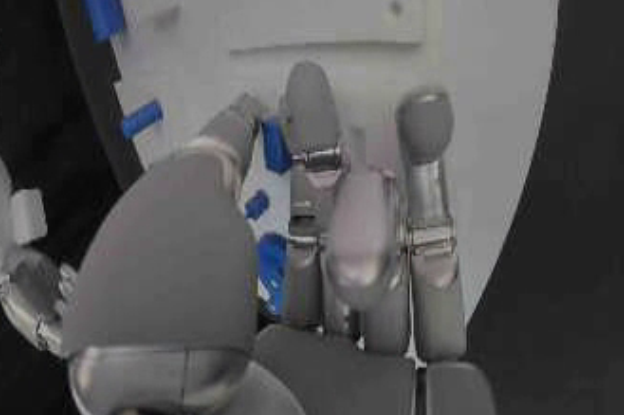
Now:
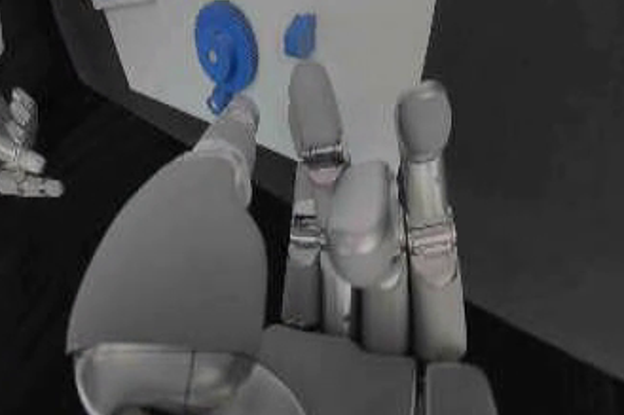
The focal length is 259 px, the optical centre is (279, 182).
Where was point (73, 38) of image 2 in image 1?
[117, 162]
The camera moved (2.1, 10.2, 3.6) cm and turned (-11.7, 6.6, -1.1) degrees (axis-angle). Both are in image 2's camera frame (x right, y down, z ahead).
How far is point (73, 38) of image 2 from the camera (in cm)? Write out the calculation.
In image 1: (117, 162)
Lens distortion: too large to triangulate
Depth by eye ≈ 40.5 cm
